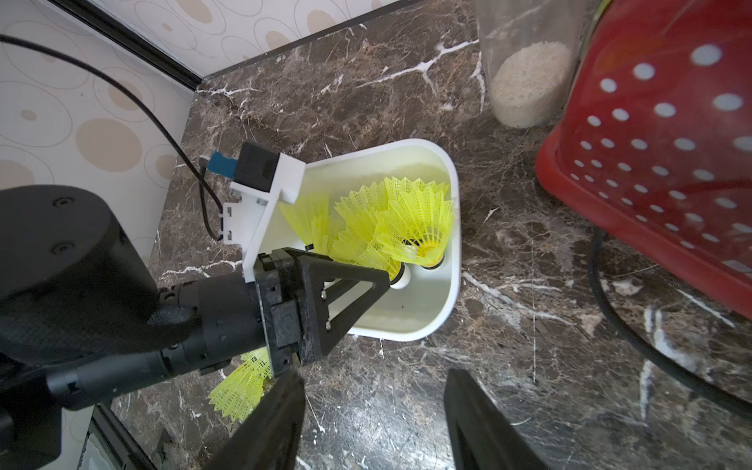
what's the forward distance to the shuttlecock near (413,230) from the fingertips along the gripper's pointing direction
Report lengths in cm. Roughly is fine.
16
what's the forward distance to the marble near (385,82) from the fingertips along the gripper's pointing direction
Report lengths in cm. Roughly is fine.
34
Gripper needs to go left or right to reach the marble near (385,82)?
right
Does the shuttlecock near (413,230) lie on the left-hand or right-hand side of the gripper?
right
